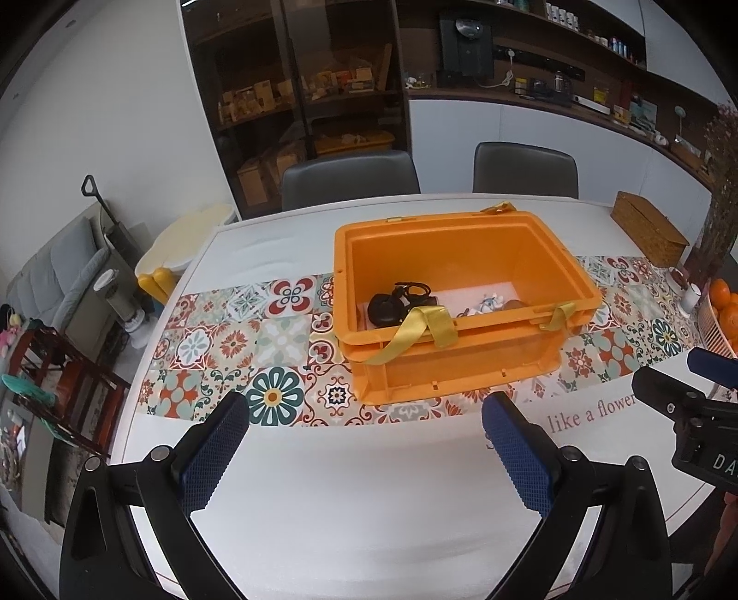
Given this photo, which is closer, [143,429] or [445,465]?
[445,465]

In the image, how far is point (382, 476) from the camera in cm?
28.7

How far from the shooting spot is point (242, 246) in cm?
65.1

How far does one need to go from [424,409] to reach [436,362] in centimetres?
7.4

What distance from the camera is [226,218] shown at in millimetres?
1355

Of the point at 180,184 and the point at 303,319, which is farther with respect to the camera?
the point at 180,184

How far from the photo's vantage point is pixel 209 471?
0.233 feet

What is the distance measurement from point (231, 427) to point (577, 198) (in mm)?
1029

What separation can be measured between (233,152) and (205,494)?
143.5 cm

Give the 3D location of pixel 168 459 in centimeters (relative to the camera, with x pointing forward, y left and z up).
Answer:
(6.1, 5.9, -4.3)

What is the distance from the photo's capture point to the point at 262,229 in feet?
2.265

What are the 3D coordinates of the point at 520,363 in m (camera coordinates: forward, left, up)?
(0.327, -0.202, -0.064)

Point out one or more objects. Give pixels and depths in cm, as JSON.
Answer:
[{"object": "dark shelving", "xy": [300, 93], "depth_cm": 88.2}, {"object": "white table", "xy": [369, 508], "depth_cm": 26.3}]

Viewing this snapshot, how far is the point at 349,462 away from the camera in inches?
11.88

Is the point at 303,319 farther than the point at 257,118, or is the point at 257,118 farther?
the point at 257,118

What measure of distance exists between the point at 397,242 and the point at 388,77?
3.298 ft

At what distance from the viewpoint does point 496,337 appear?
10.10 inches

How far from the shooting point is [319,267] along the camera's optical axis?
54.9 centimetres
